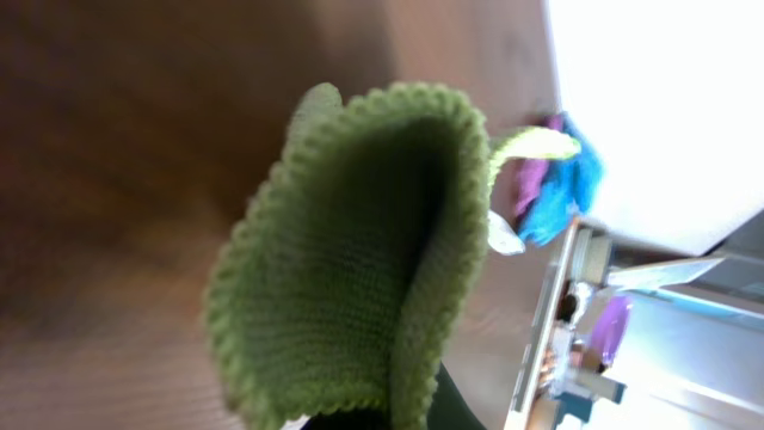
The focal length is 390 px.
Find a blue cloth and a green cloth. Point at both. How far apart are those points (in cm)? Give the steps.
Blue cloth: at (574, 174), depth ≈ 46.4 cm
Green cloth: at (351, 262), depth ≈ 7.7 cm
Offset in the image plane ≈ 24.2 cm
Depth offset = 46.4 - 7.7 = 38.7 cm
Straight-line distance = √(offset in the image plane² + depth offset²) = √(24.2² + 38.7²) = 45.6 cm
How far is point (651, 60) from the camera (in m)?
0.486
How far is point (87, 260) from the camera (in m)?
0.094
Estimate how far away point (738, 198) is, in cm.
79.4
